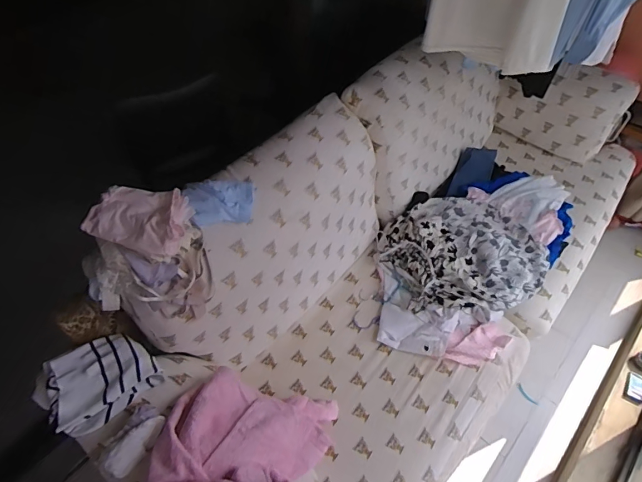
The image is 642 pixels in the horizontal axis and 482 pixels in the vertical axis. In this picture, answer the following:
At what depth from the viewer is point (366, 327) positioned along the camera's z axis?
1309 millimetres

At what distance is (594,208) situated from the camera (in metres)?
1.584

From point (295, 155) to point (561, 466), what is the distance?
4.565ft

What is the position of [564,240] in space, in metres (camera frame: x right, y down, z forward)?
(0.892, -0.003, 1.454)

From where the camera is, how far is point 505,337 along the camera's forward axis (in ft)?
4.144

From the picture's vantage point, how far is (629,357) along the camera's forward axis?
154.3cm

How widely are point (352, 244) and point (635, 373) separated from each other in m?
1.182

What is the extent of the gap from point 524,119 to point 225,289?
1.531 meters

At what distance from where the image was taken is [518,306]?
135.5 centimetres

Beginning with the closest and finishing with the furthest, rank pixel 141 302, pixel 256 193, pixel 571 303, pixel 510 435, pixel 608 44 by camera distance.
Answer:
pixel 141 302, pixel 256 193, pixel 608 44, pixel 510 435, pixel 571 303

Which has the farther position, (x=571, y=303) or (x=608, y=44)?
(x=571, y=303)

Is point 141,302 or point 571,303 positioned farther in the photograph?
point 571,303

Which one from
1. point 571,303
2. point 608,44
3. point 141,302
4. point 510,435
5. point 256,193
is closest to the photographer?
point 141,302

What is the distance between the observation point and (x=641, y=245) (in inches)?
76.65

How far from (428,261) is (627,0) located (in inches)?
34.56

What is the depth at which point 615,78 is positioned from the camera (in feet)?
5.360

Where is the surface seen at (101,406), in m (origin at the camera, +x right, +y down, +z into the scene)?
(-0.472, 0.355, 0.853)

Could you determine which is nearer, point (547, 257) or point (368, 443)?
point (368, 443)

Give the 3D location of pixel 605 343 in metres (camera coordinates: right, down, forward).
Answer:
(1.213, 0.435, 1.691)

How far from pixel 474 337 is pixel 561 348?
0.601 m

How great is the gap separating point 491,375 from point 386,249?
0.523 metres

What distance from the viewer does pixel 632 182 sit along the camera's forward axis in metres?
1.935

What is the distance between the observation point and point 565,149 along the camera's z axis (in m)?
1.708
